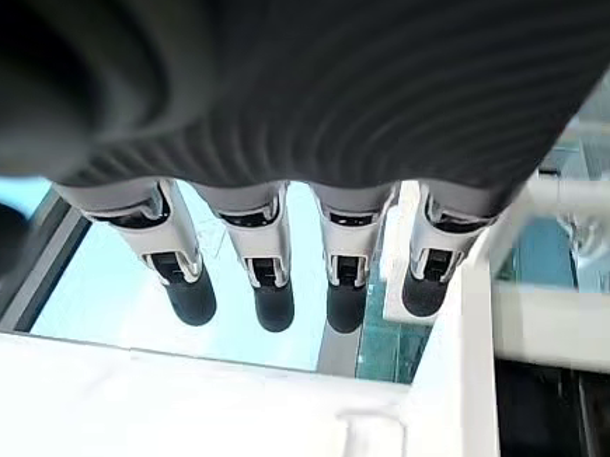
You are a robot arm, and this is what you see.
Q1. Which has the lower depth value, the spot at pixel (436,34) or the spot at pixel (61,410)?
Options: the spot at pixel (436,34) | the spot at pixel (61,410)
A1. the spot at pixel (436,34)

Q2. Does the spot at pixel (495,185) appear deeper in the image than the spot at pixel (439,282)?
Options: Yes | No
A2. No

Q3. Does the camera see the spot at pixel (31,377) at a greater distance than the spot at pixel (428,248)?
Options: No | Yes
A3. Yes

